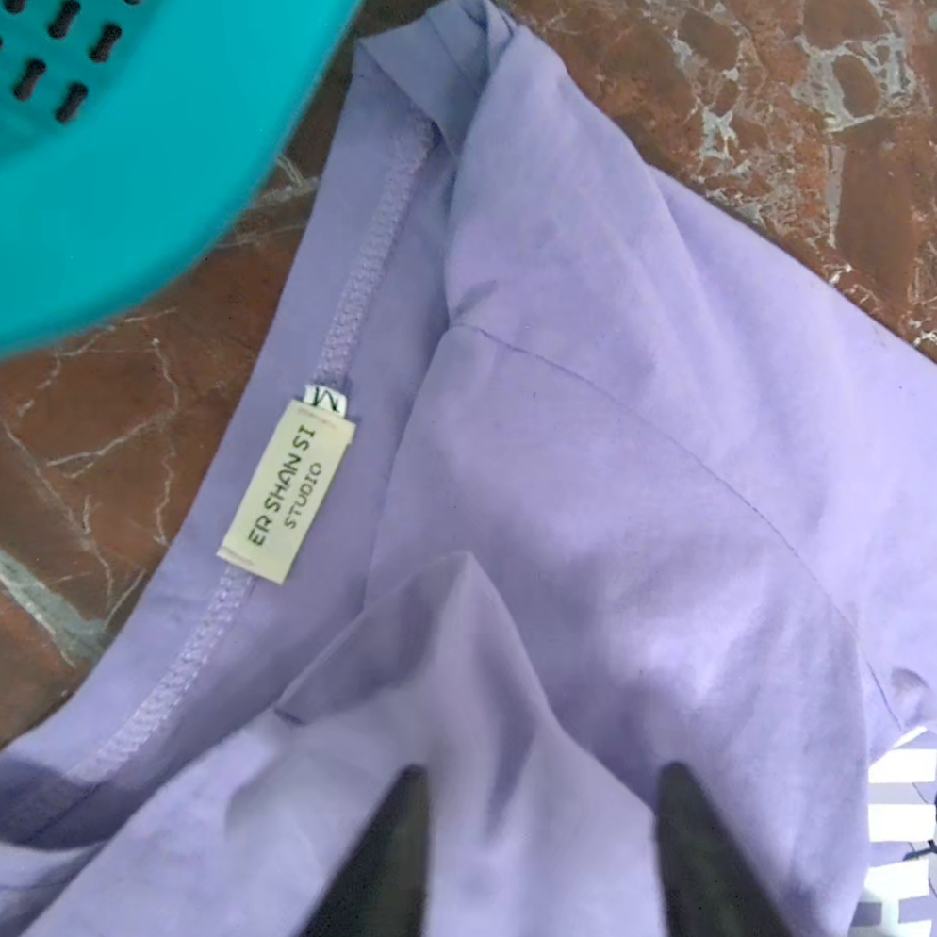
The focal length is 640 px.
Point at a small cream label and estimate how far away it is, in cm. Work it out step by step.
Position in the image: (313, 437)
Endpoints: (257, 465), (323, 497)
Size in pixels = sqrt((323 - 257)^2 + (497 - 465)^2) = 73 px
Physical size ≈ 1.7 cm
Distance = focal length * physical size / size in pixels = 640 * 1.7 / 73 = 14.9 cm
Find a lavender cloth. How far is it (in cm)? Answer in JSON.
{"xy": [683, 532], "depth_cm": 17.8}
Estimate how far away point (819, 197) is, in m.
0.203
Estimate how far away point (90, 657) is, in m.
0.144
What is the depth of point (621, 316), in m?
0.165
